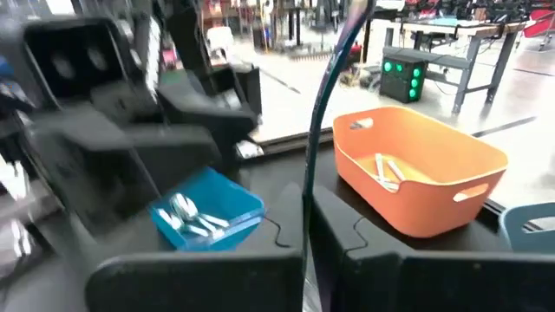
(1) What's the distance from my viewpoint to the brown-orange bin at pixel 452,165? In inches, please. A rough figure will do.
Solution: Roughly 20 in.
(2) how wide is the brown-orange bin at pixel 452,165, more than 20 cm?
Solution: yes
